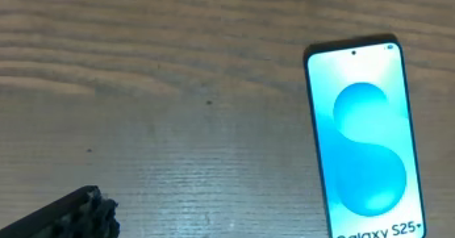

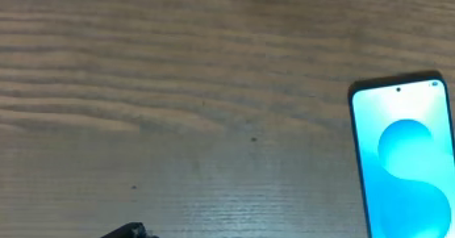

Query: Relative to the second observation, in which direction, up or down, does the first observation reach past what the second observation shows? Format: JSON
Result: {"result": "down"}
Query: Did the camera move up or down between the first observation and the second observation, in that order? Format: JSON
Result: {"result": "up"}
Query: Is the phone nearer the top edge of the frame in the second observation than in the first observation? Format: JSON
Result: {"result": "no"}
